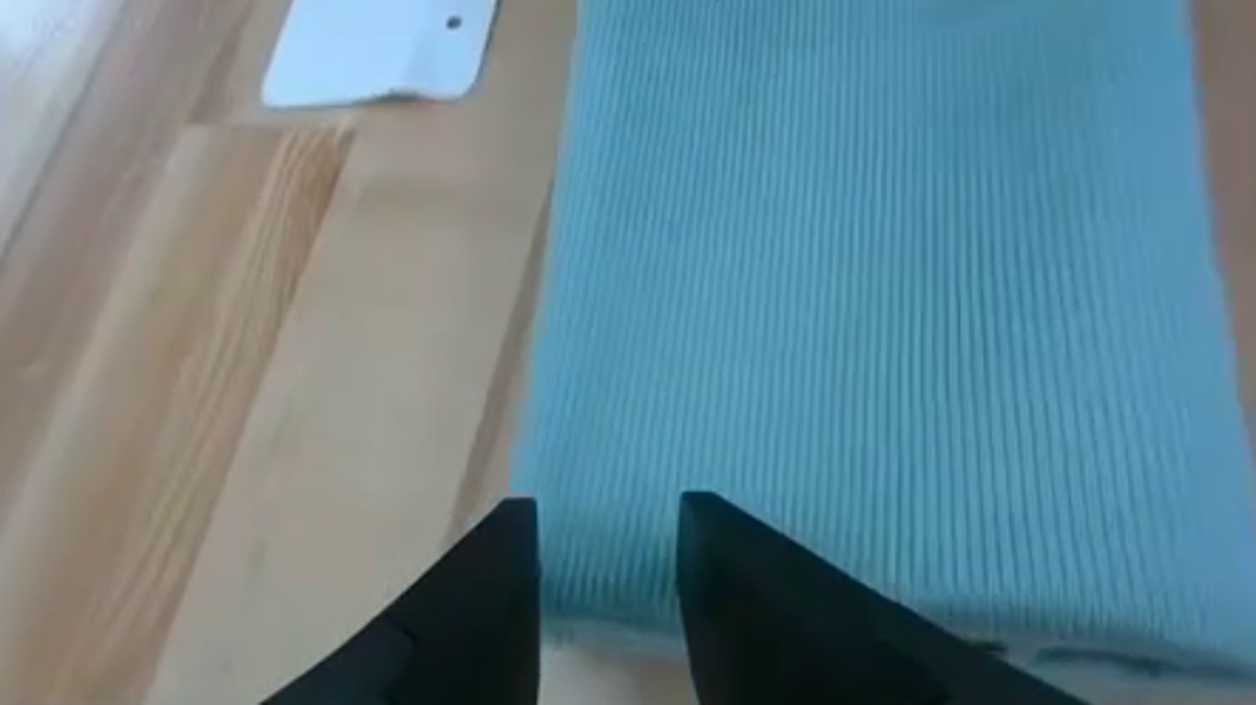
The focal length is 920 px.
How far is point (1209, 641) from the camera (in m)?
0.10
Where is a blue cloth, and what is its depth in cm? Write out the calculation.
Pixel: (885, 325)
Opposite edges: (547, 264), (1214, 264)
Apparent size = 1214 − 547 = 667 px
True size ≈ 9.1 cm
Distance from the camera = focal length × true size ÷ apparent size = 920 × 9.1 ÷ 667 = 12.6 cm
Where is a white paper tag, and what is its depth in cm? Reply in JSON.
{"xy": [385, 29], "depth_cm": 19.1}
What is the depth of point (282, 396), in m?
0.16
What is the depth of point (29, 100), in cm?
21.8
